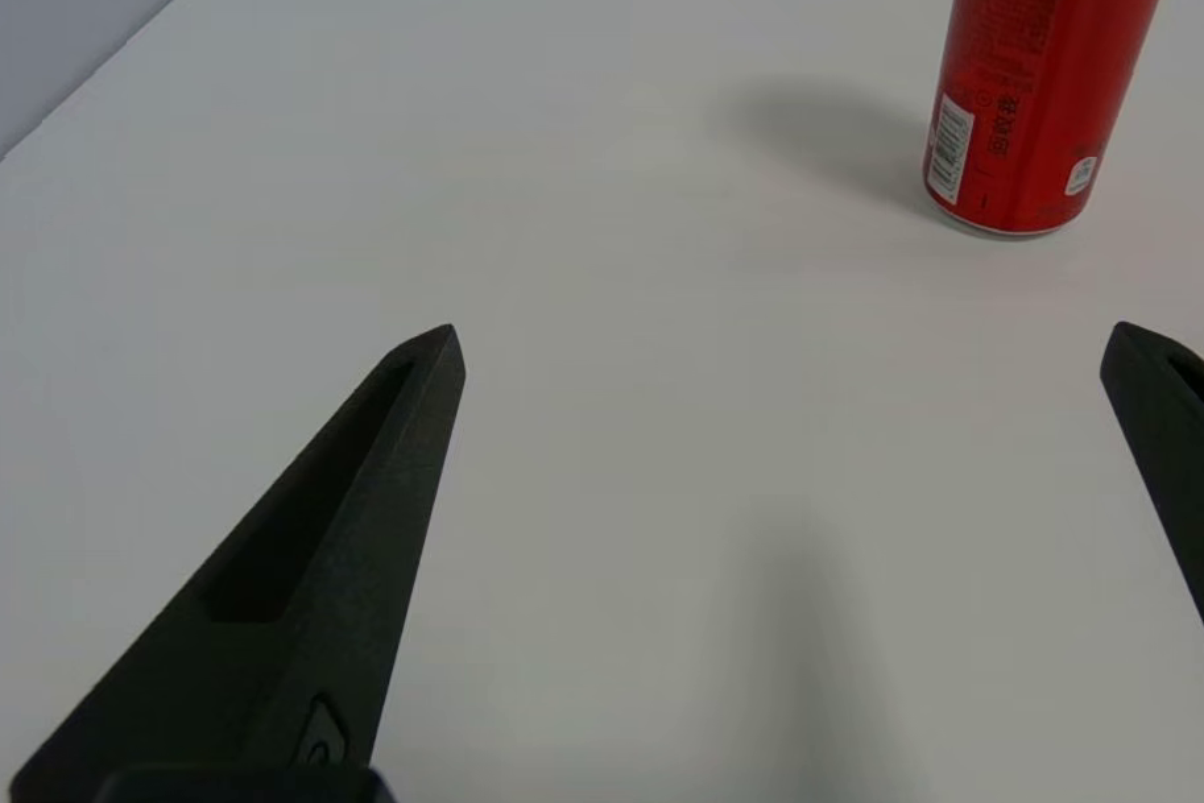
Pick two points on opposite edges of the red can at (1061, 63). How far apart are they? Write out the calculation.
True size ≈ 5.5 cm
Edge pixels: (946, 42), (1131, 76)
Size in pixels = √((1131 − 946)² + (76 − 42)²) = 188 px
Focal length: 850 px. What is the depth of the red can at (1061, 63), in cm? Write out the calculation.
Distance from the camera = focal length × true size ÷ size in pixels = 850 × 5.5 ÷ 188 = 24.9 cm
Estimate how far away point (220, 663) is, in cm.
6.9
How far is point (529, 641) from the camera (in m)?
0.18
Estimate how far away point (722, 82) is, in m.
0.37
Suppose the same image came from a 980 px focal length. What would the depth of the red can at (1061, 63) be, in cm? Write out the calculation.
Distance from the camera = focal length × true size ÷ size in pixels = 980 × 5.5 ÷ 188 = 28.7 cm
